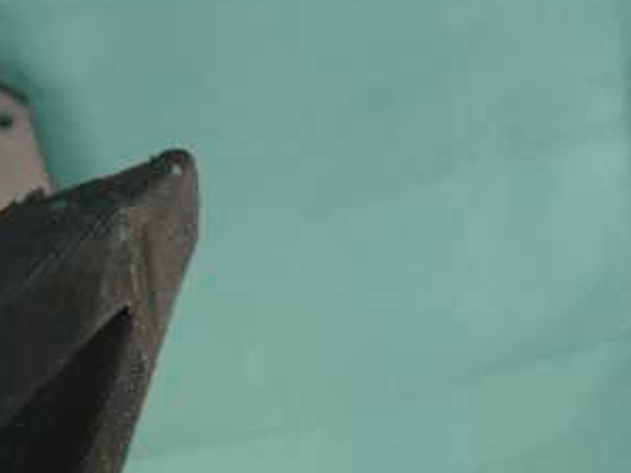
The surface at (131, 72): more than 20 cm from the lens or not?
Options: Yes | No
Answer: Yes
Work out how far the surface at (247, 28) is from the camera's viewpoint.
Options: 15.8 cm | 25.3 cm | 40.4 cm | 64.8 cm
Answer: 40.4 cm
How far away from the viewer does the surface at (389, 233) sit?
Options: 44.1 cm | 23.8 cm
Answer: 44.1 cm
Camera-to-surface at (587, 123) range?
Options: 43.6 cm | 23.2 cm
Answer: 43.6 cm
Given 30 cm, is the surface at (515, 165) nearer the camera than that?
Options: Yes | No
Answer: No
